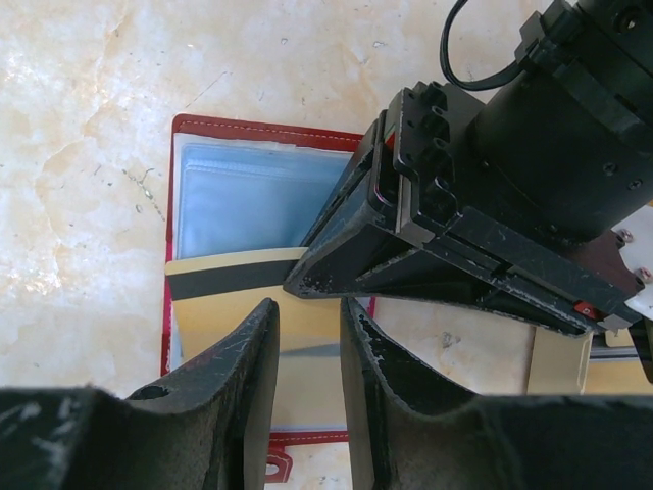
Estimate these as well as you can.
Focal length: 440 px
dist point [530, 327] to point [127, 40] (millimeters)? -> 255 mm
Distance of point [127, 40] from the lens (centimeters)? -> 19.2 cm
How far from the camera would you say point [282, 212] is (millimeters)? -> 205 mm
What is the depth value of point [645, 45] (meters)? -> 0.101 m
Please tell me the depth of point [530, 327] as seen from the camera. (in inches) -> 10.1 in
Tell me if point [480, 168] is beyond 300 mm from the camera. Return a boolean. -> false
